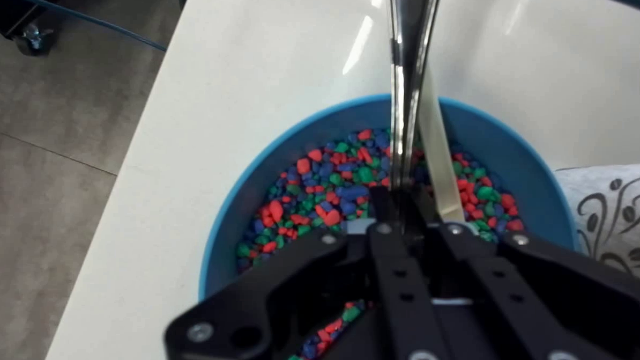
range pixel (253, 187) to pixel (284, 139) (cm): 2.6
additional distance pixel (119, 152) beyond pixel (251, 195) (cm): 83.0
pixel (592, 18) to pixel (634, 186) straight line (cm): 13.6
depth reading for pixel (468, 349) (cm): 8.2
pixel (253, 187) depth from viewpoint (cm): 16.9
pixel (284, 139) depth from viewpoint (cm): 16.0
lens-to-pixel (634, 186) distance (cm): 16.5
